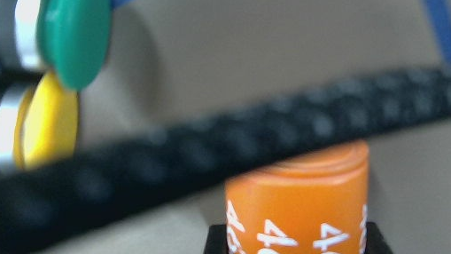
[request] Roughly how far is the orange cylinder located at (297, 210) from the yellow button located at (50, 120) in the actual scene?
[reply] 3.2 inches
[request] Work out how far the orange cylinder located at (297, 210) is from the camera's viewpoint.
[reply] 4.5 inches
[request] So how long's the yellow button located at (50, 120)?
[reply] 1.1 inches
